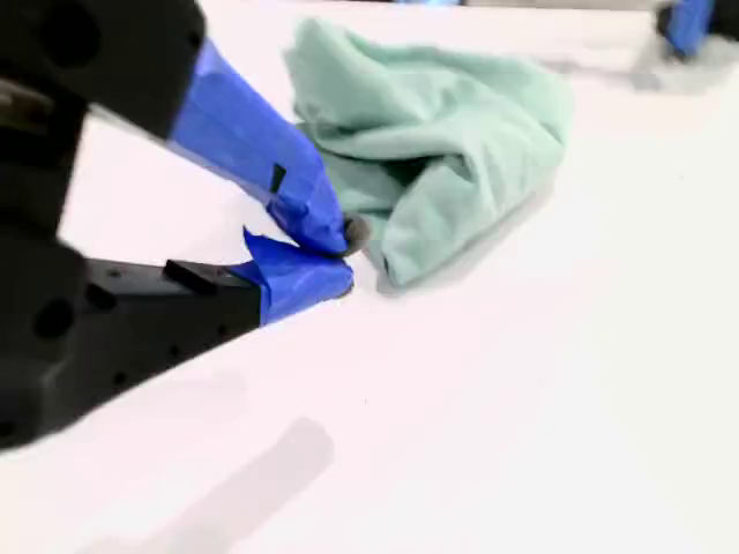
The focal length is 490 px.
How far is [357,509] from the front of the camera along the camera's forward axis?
0.14 metres

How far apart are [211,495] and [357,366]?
0.203ft

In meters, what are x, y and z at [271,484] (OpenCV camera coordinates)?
(-0.034, 0.067, 0.140)

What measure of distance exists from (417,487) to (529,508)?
0.03m

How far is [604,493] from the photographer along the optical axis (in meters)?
0.14

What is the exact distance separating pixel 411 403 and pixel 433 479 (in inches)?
1.13

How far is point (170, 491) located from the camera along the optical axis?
0.14 meters

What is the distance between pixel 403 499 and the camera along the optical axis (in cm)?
13.7

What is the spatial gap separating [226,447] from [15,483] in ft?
0.18

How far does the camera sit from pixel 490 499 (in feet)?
0.45

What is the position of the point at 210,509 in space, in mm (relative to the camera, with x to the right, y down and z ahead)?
(-49, 71, 135)

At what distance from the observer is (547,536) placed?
5.10 inches

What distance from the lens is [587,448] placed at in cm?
15.1

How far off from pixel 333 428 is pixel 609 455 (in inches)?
3.26

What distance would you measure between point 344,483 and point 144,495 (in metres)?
0.05

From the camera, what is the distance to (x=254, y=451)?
0.15 m

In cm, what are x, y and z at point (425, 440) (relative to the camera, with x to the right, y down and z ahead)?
(0.9, 5.9, 15.3)

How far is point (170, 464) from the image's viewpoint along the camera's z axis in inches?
5.74
